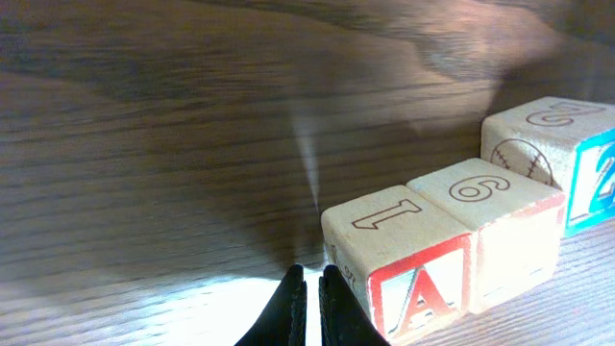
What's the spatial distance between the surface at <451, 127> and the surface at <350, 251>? Approximately 5.3 cm.
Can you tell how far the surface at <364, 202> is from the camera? Approximately 9.4 cm.
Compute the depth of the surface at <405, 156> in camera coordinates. Approximately 9.7 cm.
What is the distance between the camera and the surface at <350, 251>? Approximately 7.8 cm.
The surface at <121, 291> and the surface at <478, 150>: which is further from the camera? The surface at <478, 150>.
